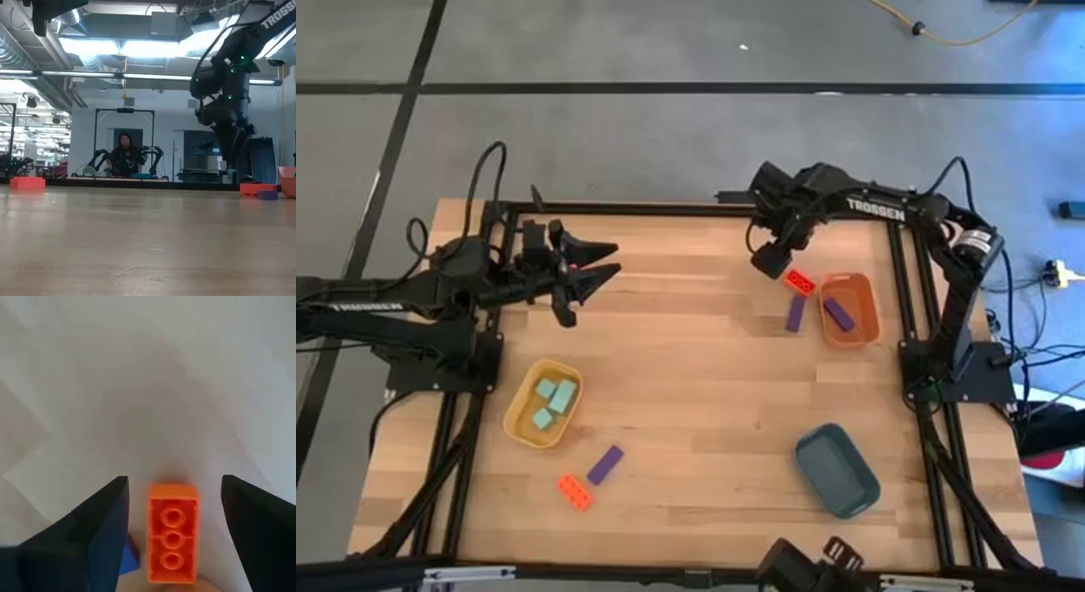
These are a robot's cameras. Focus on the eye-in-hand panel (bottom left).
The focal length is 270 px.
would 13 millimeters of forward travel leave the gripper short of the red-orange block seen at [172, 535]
Yes

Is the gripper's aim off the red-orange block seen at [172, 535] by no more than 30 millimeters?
No

